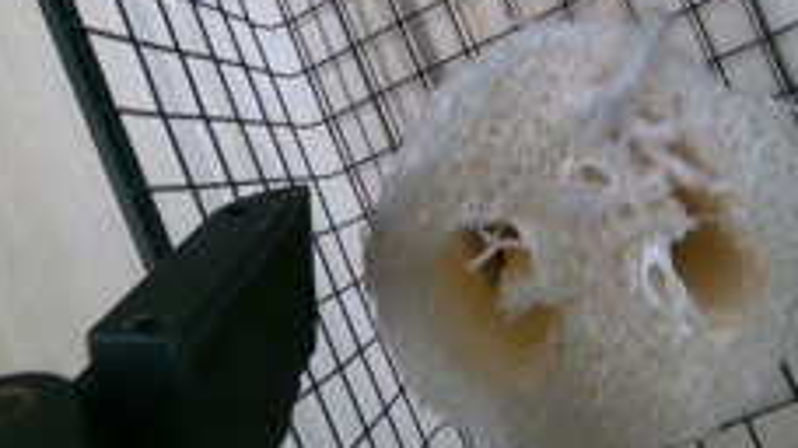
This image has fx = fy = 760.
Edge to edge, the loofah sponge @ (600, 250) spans 6 centimeters.
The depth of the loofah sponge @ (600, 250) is 10 centimeters.
